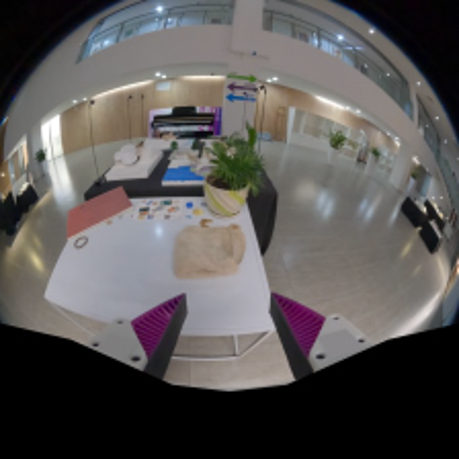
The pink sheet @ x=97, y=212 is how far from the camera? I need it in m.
0.682 m.
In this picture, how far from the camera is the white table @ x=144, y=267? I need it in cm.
51.7 cm.
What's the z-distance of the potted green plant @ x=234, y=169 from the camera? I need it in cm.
59.5 cm.
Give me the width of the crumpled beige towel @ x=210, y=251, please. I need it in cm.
23.4 cm.
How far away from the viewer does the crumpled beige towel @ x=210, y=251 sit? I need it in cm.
56.6 cm.
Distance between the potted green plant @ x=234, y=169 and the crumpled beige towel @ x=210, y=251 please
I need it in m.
0.289 m.
